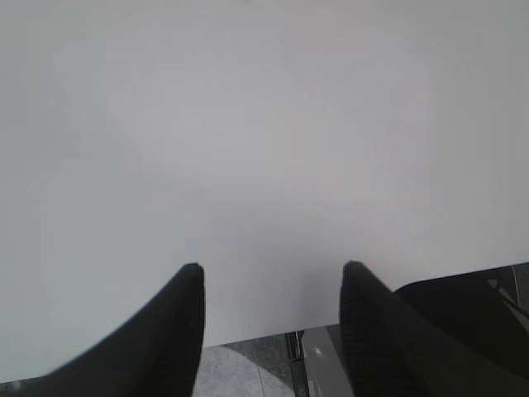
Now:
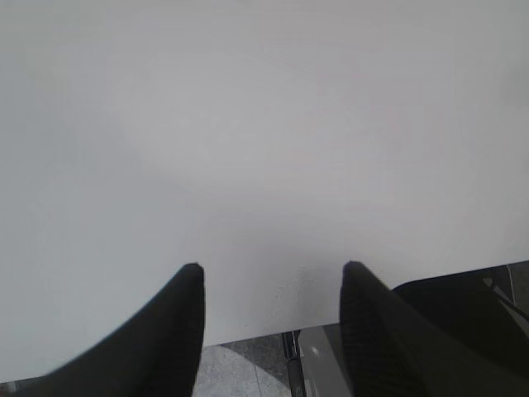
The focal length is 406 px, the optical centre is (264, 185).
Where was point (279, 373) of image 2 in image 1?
[283, 374]
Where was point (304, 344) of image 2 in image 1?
[307, 345]
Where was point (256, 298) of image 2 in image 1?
[258, 299]
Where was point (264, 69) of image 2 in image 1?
[265, 69]
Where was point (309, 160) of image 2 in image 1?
[311, 161]
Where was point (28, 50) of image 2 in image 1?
[31, 51]
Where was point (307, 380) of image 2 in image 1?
[310, 381]
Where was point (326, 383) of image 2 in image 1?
[329, 384]
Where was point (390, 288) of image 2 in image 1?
[392, 289]
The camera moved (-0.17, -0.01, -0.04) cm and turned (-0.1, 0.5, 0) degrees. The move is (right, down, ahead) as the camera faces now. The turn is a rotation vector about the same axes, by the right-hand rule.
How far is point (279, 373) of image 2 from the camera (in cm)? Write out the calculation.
Same point in image 1: (283, 374)
Lens distortion: small
Corrected for the turn = (283, 374) rotated by (0.1, -0.5, 0) degrees = (279, 373)
Parallax in x = 279 - 279 = 0 px, too small to triangulate
Depth by eye: about 120.2 cm
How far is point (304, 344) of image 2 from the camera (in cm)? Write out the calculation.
Same point in image 1: (307, 345)
Lens distortion: small
Corrected for the turn = (307, 345) rotated by (0.1, -0.5, 0) degrees = (303, 344)
Parallax in x = 303 - 304 = -1 px, too small to triangulate
Depth by eye: about 95.1 cm
